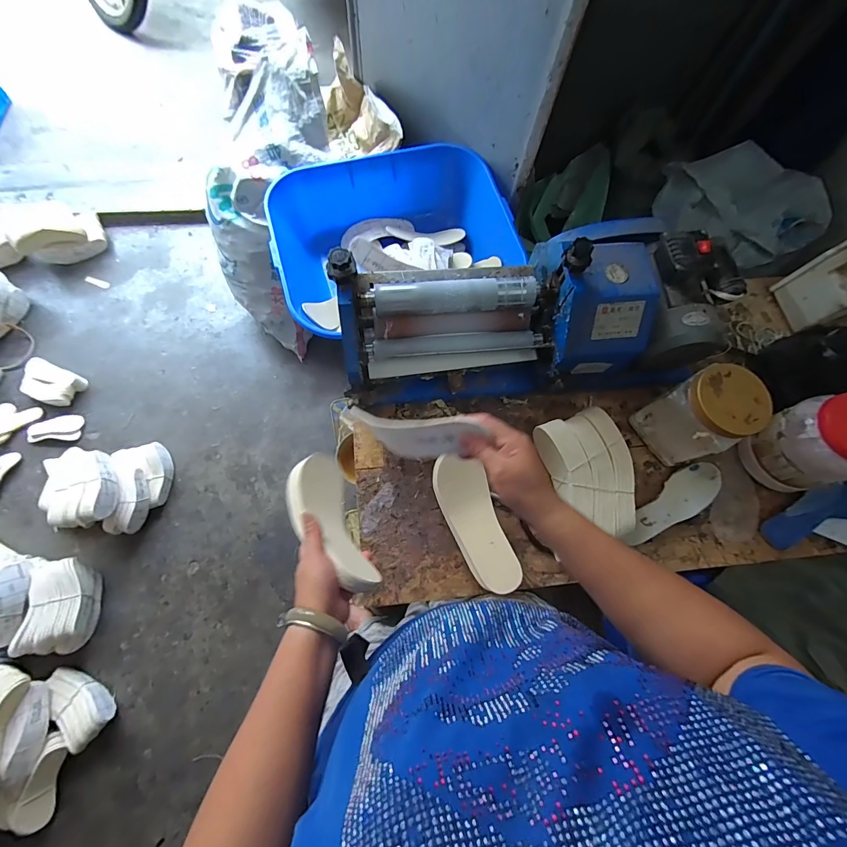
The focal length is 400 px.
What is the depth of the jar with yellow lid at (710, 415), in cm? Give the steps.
Opposite edges: (652, 453), (761, 381)
Actual span ≈ 22.6 cm
Span in pixels = sqrt((761 - 652)^2 + (453 - 381)^2) = 131 px
Depth = focal length * actual span / span in pixels = 400 * 22.6 / 131 = 69.0 cm
